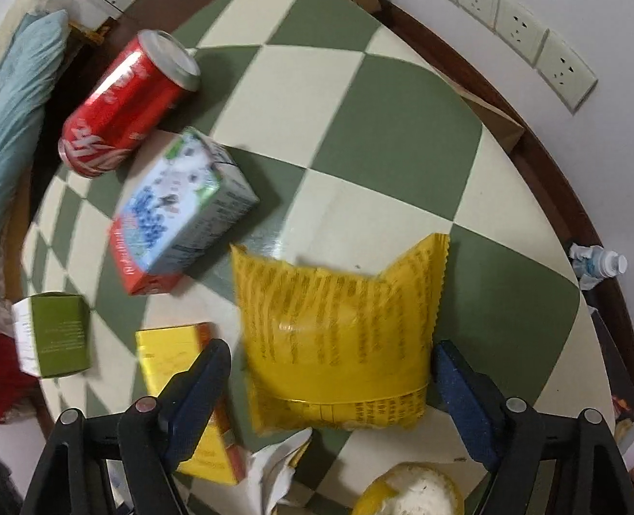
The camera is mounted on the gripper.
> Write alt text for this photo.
A gripper's two dark jaws sit on either side of a yellow packet on a green and cream checkered surface.
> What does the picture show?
A wrist or gripper camera looks down at a checkered tabletop holding a red can, several small boxes and a yellow packet between the gripper's jaws.
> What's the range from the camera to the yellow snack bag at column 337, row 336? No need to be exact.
0.09m
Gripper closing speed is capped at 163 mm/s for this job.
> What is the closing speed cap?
The closing speed is capped at 163 mm/s.
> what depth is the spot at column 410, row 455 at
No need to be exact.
0.12m
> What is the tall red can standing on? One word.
Table
